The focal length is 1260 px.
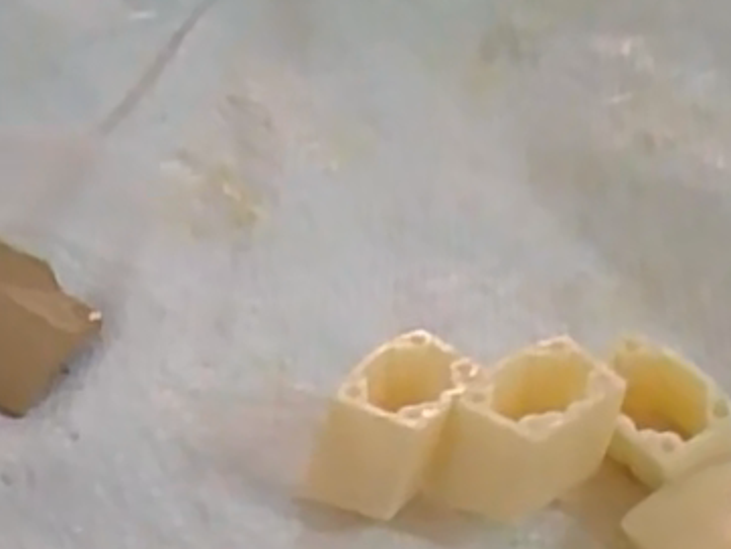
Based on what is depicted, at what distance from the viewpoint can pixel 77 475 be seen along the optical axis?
31.5cm

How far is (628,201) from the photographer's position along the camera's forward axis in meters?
0.405

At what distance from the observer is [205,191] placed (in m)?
0.389

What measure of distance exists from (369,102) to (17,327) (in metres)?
0.147

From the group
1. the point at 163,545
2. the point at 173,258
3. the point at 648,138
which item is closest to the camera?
the point at 163,545

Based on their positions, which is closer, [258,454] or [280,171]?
[258,454]

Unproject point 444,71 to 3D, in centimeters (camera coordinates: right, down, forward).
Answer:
(2.6, -6.9, 44.5)

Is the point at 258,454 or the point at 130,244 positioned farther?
the point at 130,244

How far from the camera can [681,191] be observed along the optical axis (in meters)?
0.401

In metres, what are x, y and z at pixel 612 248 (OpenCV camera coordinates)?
(0.074, -0.007, 0.399)

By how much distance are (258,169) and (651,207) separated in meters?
0.120

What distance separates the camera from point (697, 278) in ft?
1.253

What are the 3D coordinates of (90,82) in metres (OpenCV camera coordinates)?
(-0.093, -0.065, 0.425)

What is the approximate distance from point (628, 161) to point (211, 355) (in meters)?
0.152

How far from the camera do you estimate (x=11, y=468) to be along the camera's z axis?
313 mm

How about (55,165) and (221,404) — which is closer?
(221,404)

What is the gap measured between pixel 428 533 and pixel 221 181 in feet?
0.439

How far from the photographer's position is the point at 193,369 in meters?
0.341

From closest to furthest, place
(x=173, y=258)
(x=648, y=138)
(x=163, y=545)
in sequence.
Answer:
(x=163, y=545) < (x=173, y=258) < (x=648, y=138)

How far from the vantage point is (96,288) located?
0.360m

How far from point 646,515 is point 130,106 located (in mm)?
210

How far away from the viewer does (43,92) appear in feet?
1.381

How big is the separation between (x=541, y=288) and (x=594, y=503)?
0.266 ft
